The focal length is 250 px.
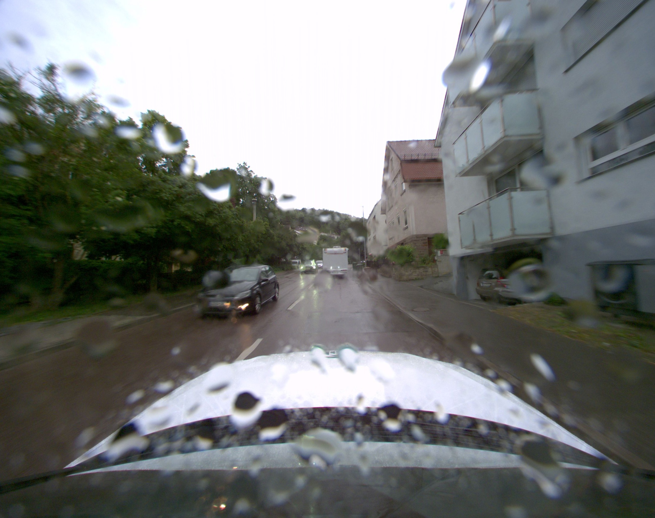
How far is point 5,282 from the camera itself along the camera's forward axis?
27.6 feet

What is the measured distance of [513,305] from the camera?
21.5 feet

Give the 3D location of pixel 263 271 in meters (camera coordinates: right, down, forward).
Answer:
(-2.61, 0.53, 9.26)

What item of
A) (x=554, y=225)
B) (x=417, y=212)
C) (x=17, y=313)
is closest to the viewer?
(x=554, y=225)

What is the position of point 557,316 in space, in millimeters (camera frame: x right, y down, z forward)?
(4702, 1214, 5110)

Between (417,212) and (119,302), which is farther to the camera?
(417,212)

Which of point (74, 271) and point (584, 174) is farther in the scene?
point (74, 271)

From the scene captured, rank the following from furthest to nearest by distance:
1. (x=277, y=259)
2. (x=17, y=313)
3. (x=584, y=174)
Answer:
(x=277, y=259), (x=17, y=313), (x=584, y=174)

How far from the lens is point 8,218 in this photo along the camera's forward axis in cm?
581

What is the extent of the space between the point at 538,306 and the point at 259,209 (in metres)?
37.7

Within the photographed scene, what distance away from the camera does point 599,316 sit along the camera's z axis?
501 centimetres

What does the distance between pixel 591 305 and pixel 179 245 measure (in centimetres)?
1430

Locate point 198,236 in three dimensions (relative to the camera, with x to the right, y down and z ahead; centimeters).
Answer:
(-553, -88, 1018)

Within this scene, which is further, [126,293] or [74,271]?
[126,293]

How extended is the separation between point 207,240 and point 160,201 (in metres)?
2.67

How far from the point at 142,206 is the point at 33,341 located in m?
4.84

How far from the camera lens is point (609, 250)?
5259 millimetres

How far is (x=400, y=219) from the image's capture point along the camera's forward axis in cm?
2146

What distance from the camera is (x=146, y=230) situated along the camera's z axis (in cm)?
855

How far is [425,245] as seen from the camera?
1837 centimetres

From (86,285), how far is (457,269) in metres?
17.1

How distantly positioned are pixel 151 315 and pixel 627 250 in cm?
1132

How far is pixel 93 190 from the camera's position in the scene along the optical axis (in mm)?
8093
